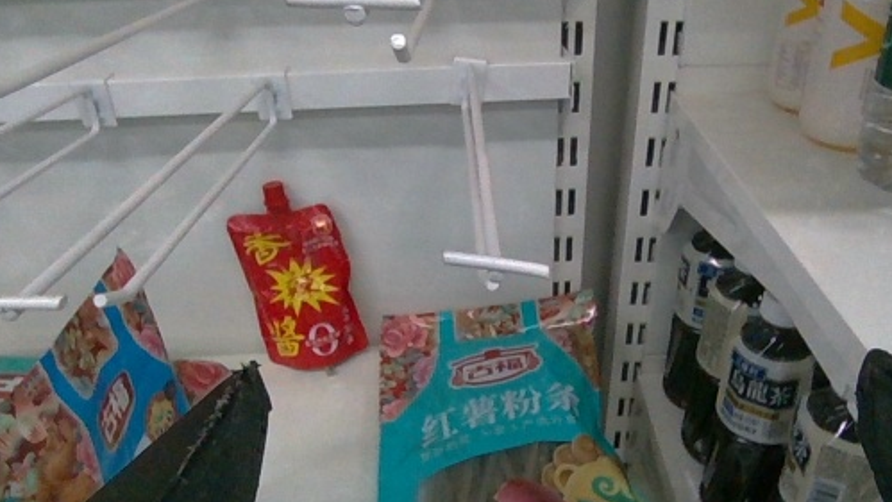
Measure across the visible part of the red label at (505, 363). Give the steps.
Physical size ≈ 7.3 cm
Endpoints: (452, 374), (538, 357)
Size in the image = √((538 − 452)² + (374 − 357)²) = 88 px
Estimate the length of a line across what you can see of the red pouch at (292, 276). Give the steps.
Physical size ≈ 9.0 cm
Endpoints: (251, 290), (348, 258)
Size in the image = √((348 − 251)² + (290 − 258)²) = 102 px
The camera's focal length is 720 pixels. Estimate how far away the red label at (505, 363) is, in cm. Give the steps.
Distance from the camera = focal length × physical size ÷ size in the image = 720 × 7.3 ÷ 88 = 59.7 cm
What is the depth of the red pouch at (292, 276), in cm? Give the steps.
Distance from the camera = focal length × physical size ÷ size in the image = 720 × 9.0 ÷ 102 = 63.5 cm
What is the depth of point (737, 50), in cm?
57.4
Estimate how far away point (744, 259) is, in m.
0.436
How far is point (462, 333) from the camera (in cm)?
65.3
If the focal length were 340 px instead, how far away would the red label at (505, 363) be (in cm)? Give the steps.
Distance from the camera = focal length × physical size ÷ size in the image = 340 × 7.3 ÷ 88 = 28.2 cm
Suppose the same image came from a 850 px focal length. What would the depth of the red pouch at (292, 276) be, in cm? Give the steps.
Distance from the camera = focal length × physical size ÷ size in the image = 850 × 9.0 ÷ 102 = 75.0 cm
